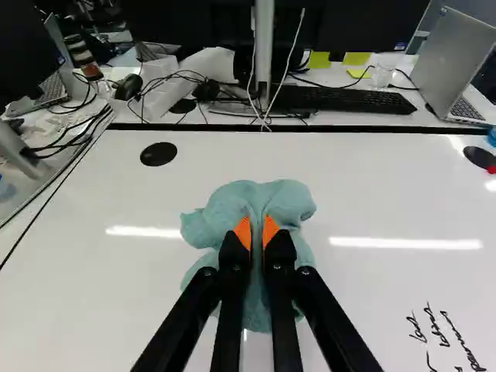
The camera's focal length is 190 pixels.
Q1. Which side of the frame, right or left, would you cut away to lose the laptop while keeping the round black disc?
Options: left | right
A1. right

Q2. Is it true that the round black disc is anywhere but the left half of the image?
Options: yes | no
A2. no

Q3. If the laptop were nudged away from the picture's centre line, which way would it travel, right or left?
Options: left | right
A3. right

